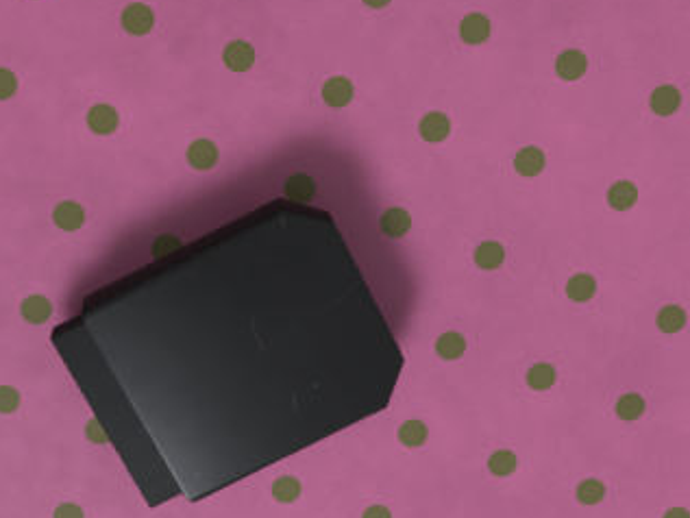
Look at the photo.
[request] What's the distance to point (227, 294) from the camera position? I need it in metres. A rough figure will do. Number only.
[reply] 0.19
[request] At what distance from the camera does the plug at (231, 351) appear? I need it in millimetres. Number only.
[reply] 195
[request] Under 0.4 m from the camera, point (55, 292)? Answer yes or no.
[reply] yes
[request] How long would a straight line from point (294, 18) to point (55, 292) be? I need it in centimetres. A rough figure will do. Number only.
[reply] 6
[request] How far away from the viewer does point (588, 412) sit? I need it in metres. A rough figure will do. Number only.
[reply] 0.22
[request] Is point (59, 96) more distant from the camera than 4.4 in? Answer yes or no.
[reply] yes
